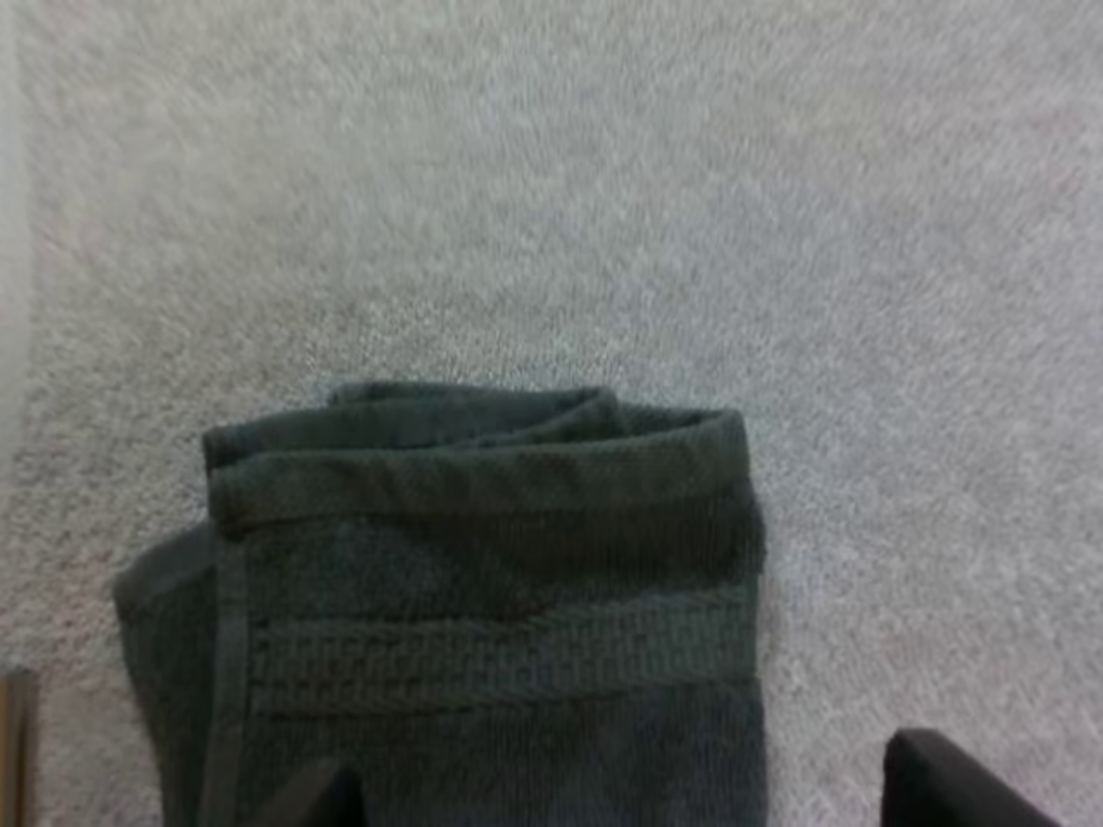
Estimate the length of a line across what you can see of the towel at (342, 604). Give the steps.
Actual size ≈ 16.0 cm
Edge pixels: (118, 604), (755, 604)
Size in the image = 755 - 118 = 637 px
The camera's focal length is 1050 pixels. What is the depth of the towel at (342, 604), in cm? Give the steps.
Depth = focal length * actual size / size in the image = 1050 * 16.0 / 637 = 26.4 cm
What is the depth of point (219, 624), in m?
0.258
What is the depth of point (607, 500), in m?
0.248
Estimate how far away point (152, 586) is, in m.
0.265
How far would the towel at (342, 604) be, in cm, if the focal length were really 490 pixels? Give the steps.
Depth = focal length * actual size / size in the image = 490 * 16.0 / 637 = 12.3 cm
